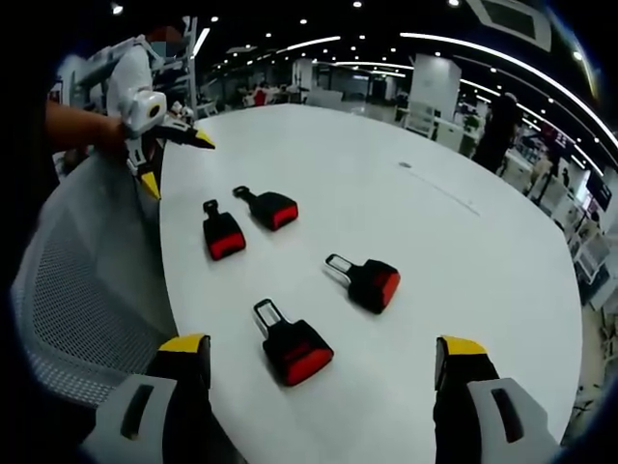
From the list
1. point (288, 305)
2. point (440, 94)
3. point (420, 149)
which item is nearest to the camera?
point (288, 305)

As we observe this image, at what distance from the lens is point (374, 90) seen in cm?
423.7

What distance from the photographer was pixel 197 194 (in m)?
0.387

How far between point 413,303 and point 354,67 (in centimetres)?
614.0

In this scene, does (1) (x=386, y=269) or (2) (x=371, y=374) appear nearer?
(2) (x=371, y=374)

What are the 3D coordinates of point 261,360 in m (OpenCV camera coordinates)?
(-0.052, 0.116, 0.171)

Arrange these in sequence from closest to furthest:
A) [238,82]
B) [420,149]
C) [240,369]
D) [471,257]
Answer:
1. [240,369]
2. [471,257]
3. [420,149]
4. [238,82]

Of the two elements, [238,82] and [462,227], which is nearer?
[462,227]

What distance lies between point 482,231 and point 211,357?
0.525 metres

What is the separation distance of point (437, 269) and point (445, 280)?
23 mm

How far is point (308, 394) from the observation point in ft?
0.490

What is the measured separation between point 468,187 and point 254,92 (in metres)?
5.441

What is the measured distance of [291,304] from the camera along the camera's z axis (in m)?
0.221

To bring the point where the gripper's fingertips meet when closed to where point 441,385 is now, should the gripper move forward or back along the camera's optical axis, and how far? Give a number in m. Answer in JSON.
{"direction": "back", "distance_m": 0.066}

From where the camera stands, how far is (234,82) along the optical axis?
3958mm

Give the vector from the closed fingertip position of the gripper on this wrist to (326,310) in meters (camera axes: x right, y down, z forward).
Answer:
(0.010, 0.015, 0.091)

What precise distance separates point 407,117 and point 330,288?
3.073m

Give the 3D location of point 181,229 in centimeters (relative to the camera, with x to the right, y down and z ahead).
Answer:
(-23.1, -1.9, 30.3)

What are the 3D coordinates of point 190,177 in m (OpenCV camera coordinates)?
(-0.326, -0.167, 0.455)

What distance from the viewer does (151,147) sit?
0.797 feet

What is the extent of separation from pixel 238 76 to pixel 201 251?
5947 millimetres

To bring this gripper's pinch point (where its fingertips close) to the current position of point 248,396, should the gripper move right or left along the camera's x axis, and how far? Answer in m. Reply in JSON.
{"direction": "left", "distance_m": 0.064}

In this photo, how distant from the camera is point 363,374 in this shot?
164 millimetres

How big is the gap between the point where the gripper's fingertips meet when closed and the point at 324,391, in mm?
81

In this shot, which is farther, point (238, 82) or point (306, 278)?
point (238, 82)

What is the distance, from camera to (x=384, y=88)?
13.413 ft

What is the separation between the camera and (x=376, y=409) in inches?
5.37
